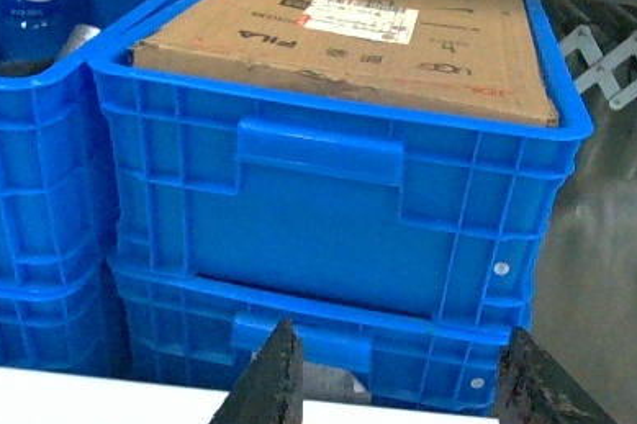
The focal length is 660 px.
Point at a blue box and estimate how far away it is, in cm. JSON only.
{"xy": [370, 205], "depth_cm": 42.9}
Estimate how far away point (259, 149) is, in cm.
40.4
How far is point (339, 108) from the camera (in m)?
0.393
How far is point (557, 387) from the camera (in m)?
0.082
